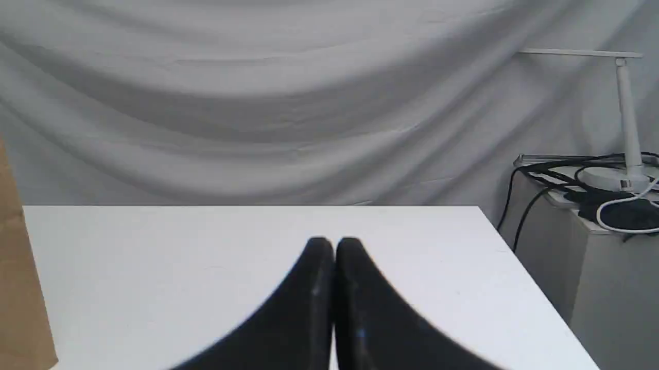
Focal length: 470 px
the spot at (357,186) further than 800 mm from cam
Yes
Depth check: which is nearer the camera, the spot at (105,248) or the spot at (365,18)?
spot at (105,248)
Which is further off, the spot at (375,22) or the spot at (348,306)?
spot at (375,22)
